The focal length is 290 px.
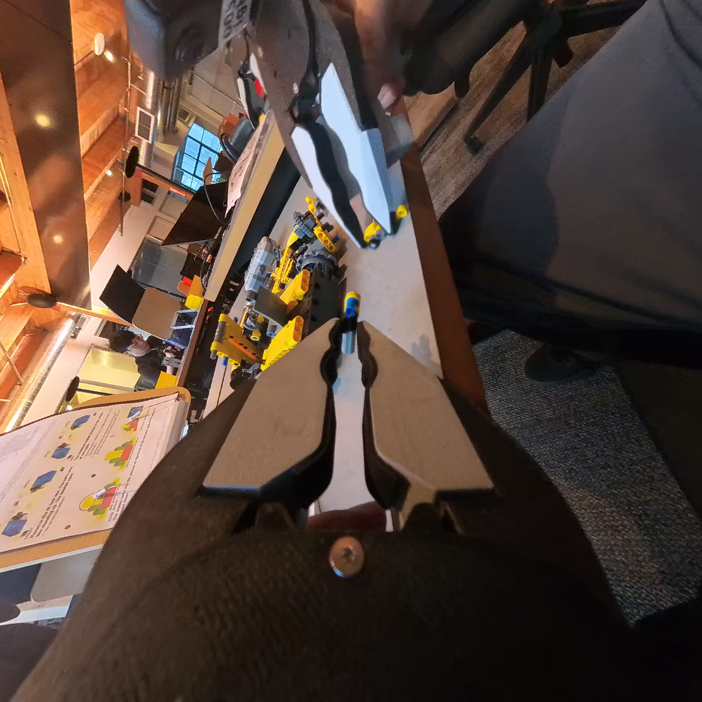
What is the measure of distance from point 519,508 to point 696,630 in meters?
0.227

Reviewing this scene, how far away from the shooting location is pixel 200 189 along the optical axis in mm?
1123

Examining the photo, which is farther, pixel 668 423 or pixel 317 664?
pixel 668 423

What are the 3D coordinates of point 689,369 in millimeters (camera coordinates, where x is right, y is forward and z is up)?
(247, 215, -13)

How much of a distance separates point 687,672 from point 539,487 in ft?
0.654

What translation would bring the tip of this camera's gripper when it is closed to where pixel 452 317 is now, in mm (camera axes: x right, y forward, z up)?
(59, 18, 5)

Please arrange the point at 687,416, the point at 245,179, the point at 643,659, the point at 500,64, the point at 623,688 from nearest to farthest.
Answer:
the point at 623,688 < the point at 643,659 < the point at 687,416 < the point at 245,179 < the point at 500,64

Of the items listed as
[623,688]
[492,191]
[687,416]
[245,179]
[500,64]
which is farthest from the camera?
[500,64]

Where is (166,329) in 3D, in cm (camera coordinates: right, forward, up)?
(-124.3, 198.9, 14.7)

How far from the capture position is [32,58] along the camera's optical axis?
9.631ft

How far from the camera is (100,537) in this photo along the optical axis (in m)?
0.428

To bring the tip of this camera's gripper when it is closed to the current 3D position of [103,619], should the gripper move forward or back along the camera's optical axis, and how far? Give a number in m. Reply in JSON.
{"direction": "back", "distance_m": 0.106}

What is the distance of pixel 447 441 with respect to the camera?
7.5 centimetres

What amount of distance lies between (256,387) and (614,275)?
24.2 centimetres

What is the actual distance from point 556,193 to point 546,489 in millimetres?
250

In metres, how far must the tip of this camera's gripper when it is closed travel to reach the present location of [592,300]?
0.201

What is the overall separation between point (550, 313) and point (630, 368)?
8.2 centimetres

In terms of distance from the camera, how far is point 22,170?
3.692 m

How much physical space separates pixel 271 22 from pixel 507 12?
2.637ft

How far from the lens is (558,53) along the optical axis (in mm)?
867

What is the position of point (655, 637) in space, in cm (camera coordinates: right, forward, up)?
(20.6, 19.9, -19.4)

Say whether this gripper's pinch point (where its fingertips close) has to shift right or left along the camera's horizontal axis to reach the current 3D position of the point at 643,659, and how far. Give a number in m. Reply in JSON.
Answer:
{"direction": "right", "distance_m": 0.167}

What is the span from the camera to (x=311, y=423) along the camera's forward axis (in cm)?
7.9

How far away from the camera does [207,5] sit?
0.154m

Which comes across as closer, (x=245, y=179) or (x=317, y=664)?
(x=317, y=664)

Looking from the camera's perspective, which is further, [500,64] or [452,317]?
[500,64]

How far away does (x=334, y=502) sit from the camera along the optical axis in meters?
0.186
